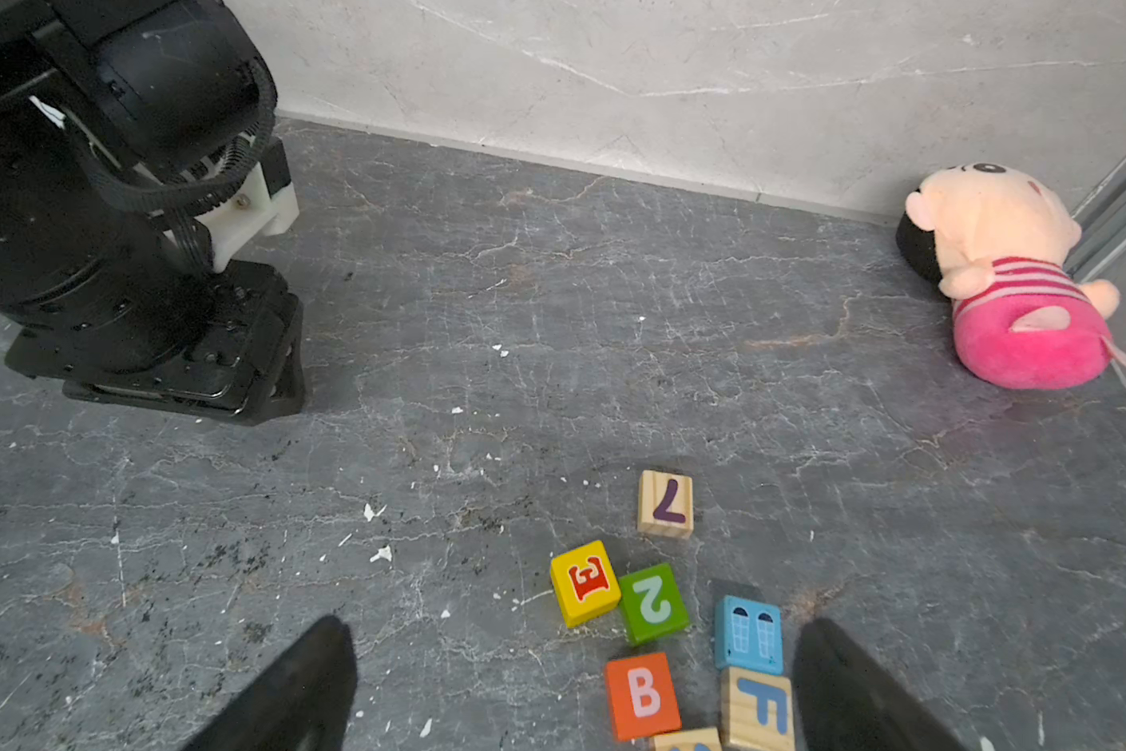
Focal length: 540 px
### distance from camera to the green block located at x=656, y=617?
approximately 27 cm

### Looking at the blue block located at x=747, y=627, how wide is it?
approximately 3 cm

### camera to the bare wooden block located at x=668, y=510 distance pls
approximately 30 cm

